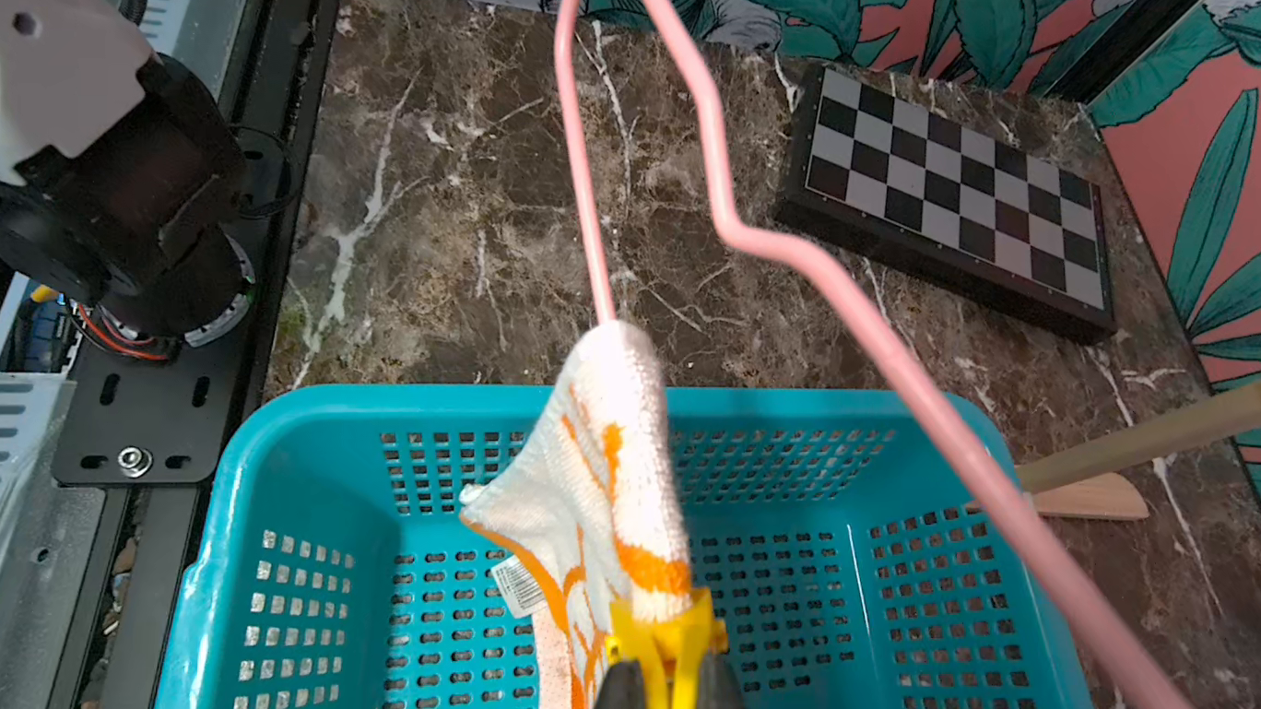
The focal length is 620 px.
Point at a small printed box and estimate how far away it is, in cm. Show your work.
Pixel: (903, 187)
Endpoints: (792, 140), (1106, 266)
Size in the image = √((1106 − 792)² + (266 − 140)²) = 338 px
True size ≈ 27.5 cm
Distance = focal length × true size ÷ size in the image = 620 × 27.5 ÷ 338 = 50.4 cm
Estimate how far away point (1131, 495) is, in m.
0.436
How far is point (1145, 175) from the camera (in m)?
0.612
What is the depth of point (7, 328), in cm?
31.8
